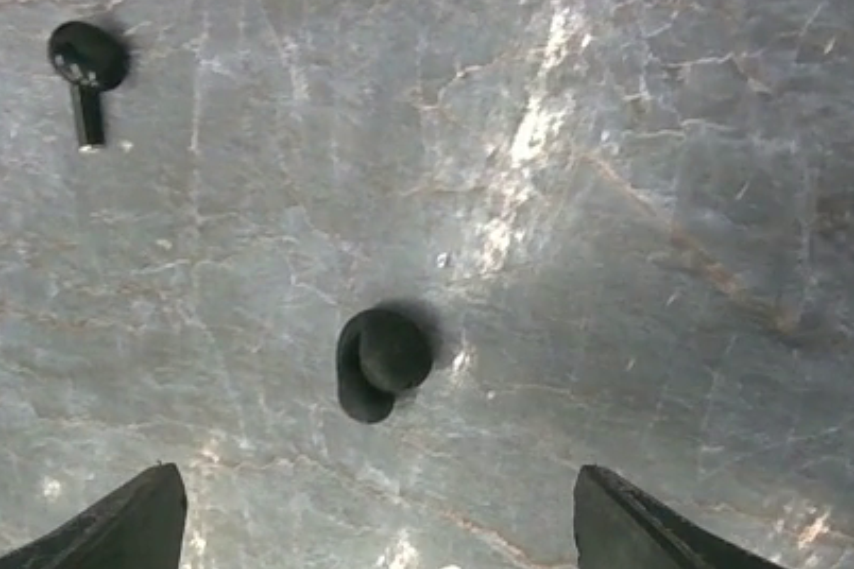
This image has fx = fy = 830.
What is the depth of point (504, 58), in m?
0.157
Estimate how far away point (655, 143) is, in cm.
14.9
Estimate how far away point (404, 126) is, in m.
0.172
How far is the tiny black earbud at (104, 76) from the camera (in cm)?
19.7
